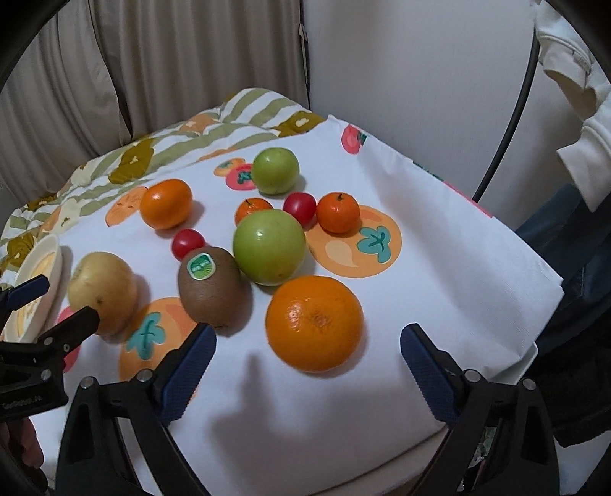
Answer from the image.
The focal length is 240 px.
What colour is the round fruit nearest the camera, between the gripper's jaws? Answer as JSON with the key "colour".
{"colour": "orange"}
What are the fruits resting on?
A cloth with fruit prints
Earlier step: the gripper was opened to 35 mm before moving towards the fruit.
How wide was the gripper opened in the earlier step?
The gripper was opened to 35 mm.
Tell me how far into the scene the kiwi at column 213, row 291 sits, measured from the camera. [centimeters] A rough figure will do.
14 centimeters
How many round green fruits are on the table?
Two
